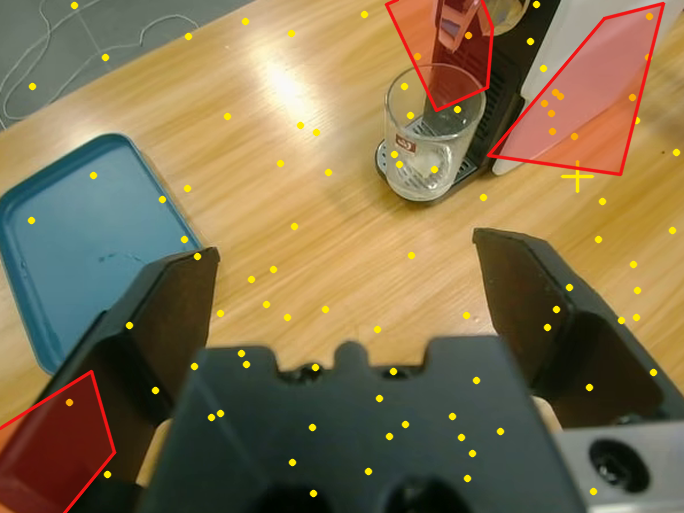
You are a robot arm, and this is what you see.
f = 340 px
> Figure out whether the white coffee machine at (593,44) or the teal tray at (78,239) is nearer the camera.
the white coffee machine
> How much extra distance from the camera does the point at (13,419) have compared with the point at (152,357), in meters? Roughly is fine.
about 0.21 meters
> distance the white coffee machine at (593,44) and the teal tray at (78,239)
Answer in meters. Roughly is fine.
about 0.48 meters
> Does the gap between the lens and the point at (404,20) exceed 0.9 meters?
nope
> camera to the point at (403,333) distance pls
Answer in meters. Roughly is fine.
about 0.29 meters
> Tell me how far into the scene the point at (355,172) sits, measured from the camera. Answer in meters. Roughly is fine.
about 0.36 meters
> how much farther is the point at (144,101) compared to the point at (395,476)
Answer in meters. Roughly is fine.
about 0.39 meters
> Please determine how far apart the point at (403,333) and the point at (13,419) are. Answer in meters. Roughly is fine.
about 0.35 meters
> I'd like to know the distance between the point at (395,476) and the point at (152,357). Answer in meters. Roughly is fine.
about 0.06 meters
